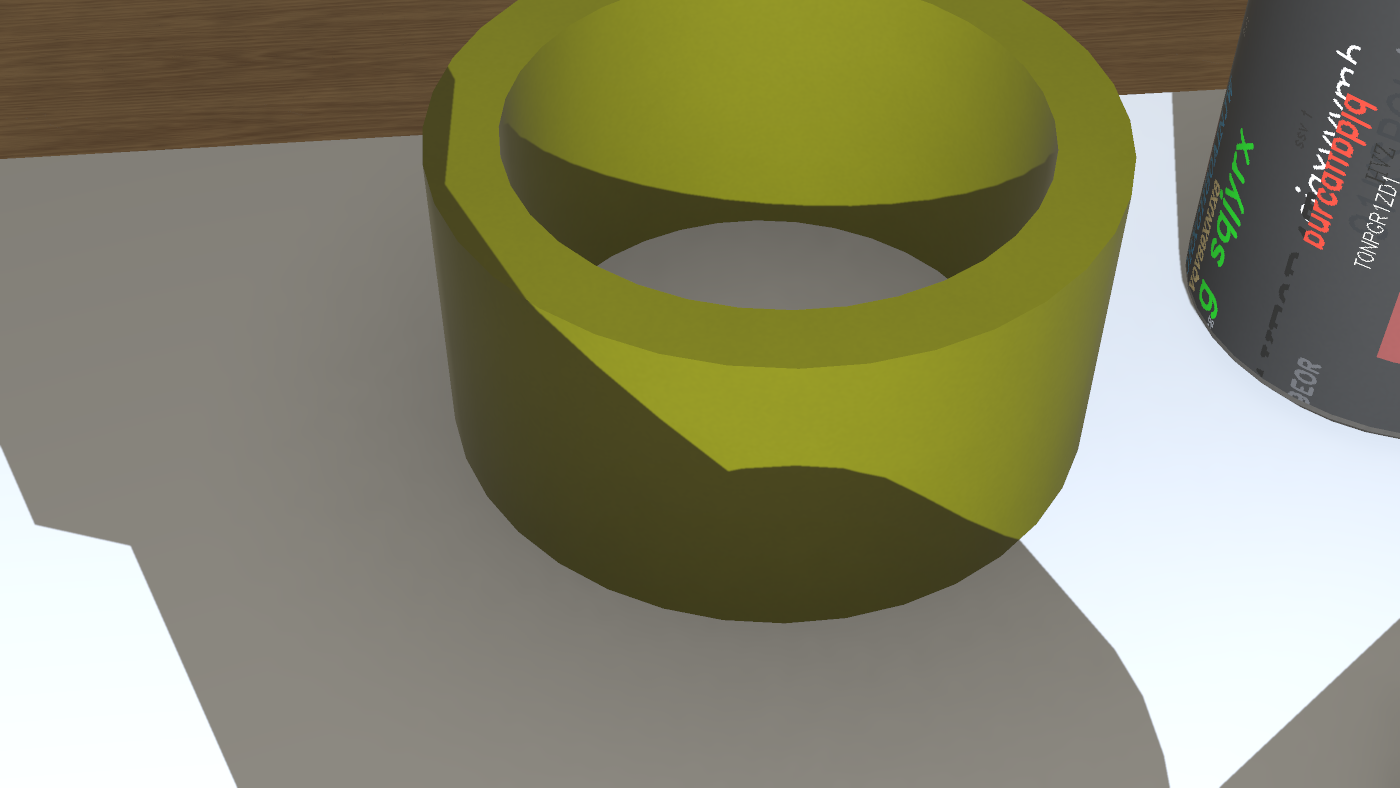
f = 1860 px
Relative to the camera, point (991, 352) sits at a depth of 8.9 inches.
Relative to the camera, point (698, 107) sits at a depth of 11.6 inches.
Looking at point (935, 574) and point (43, 298), the one further back is point (43, 298).
The distance between the lens and point (1219, 295) is 11.1 inches.
Point (1025, 467) appears at a camera distance of 9.9 inches.
The distance from point (1214, 149) to point (935, 574) is 3.2 inches.
From the lens, point (1214, 149) is about 11.1 inches away.
